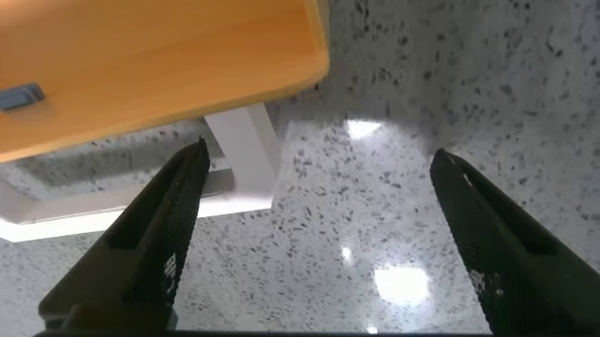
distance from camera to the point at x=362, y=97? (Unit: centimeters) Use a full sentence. The picture puts the point at x=362, y=97 at a depth of 11.9 cm.
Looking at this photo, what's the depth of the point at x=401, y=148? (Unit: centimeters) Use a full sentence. The point at x=401, y=148 is at a depth of 13.1 cm.
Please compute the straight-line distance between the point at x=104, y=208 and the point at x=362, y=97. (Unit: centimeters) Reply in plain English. Straight-line distance, the point at x=104, y=208 to the point at x=362, y=97: 12.1 cm.
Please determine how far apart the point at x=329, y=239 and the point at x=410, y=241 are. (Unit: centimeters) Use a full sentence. The direct distance between the point at x=329, y=239 and the point at x=410, y=241 works out to 4.3 cm.
